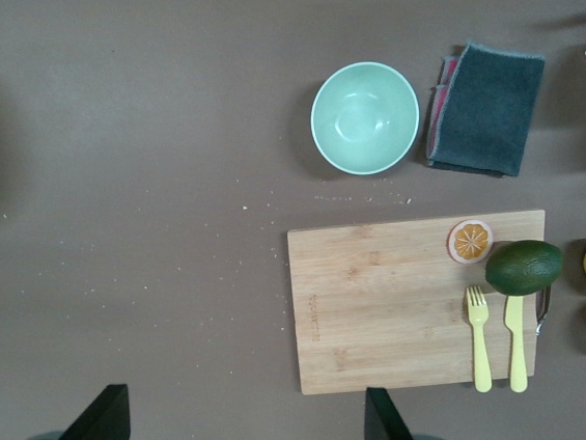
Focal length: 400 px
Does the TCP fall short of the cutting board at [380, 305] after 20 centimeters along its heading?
Yep
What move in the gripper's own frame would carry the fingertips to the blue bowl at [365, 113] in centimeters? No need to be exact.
right: 12, up: 19, forward: 34
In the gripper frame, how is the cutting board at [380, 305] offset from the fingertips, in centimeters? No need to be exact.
right: 15, down: 6, forward: 37
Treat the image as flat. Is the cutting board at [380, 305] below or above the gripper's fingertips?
Above
